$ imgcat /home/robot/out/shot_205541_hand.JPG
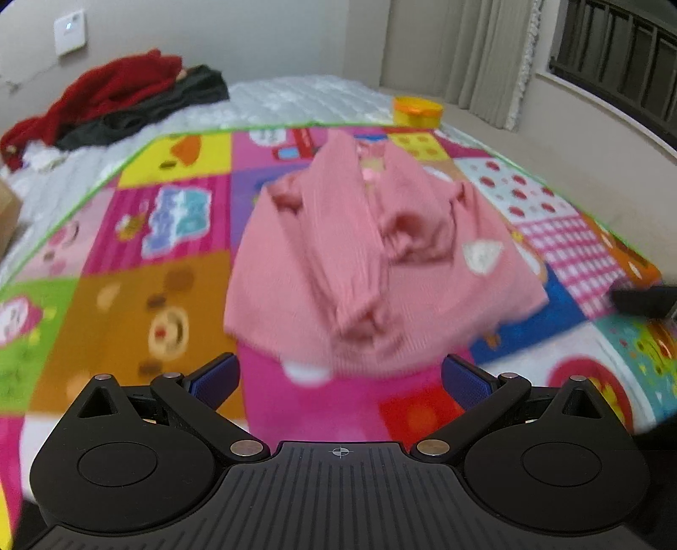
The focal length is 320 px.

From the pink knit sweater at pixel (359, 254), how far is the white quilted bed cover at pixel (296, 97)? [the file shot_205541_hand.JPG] Close to 844 millimetres.
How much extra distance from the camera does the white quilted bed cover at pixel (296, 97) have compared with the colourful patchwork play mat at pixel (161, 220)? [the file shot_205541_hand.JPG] Close to 504 millimetres.
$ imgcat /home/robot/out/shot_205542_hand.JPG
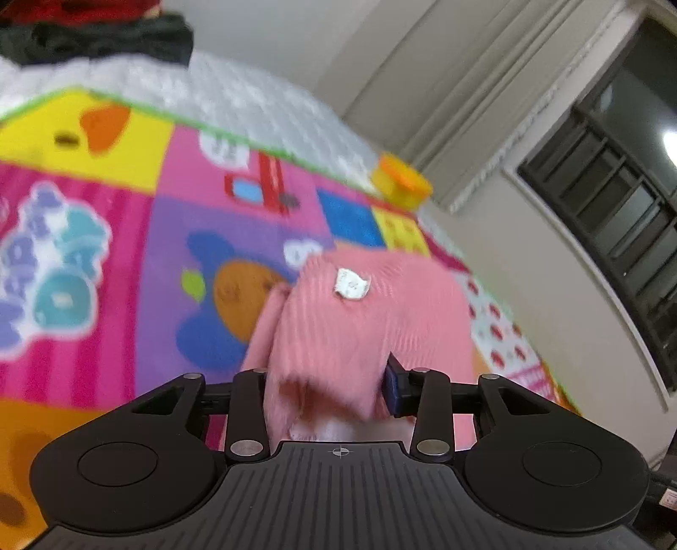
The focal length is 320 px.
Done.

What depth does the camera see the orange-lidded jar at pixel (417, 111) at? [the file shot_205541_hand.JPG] The depth is 700 millimetres.
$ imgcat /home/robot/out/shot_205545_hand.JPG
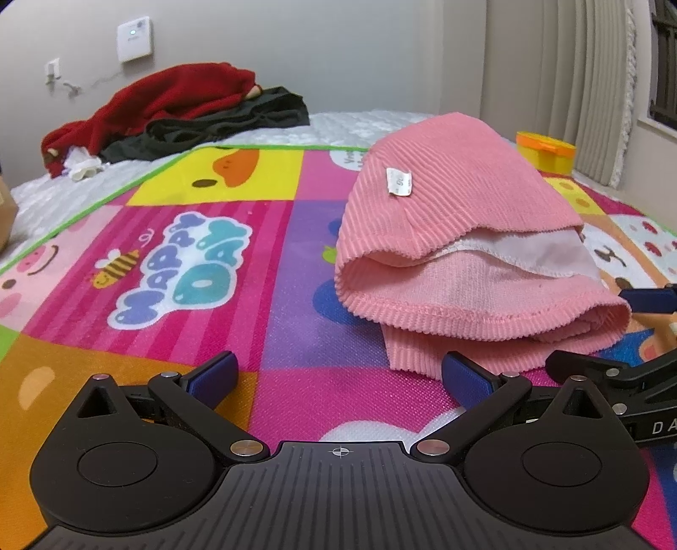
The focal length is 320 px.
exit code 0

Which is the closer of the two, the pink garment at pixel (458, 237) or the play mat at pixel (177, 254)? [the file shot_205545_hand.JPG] The pink garment, by the look of it.
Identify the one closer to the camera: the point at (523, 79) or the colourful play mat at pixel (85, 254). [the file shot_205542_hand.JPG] It looks like the colourful play mat at pixel (85, 254) is nearer.
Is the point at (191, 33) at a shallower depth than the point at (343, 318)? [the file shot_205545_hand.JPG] no
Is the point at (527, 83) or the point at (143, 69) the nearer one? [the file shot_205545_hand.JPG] The point at (143, 69), it seems.
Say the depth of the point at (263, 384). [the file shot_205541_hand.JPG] Estimated at 251 millimetres.
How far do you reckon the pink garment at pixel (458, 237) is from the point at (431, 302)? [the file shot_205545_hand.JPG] I'd say 36 millimetres.
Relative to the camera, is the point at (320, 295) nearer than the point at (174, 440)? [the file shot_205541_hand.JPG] no
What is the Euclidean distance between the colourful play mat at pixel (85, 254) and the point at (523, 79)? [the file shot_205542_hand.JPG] Looks like 1691 millimetres.
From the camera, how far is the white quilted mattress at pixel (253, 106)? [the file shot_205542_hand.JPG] Estimated at 560 millimetres.
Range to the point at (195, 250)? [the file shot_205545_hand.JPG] It's 232 millimetres away.
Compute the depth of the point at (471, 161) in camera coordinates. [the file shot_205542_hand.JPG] Looks like 1337 millimetres.
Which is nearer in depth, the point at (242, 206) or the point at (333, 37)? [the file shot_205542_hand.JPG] Should be the point at (242, 206).
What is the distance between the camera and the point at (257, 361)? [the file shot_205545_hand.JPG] It's 152 millimetres away.
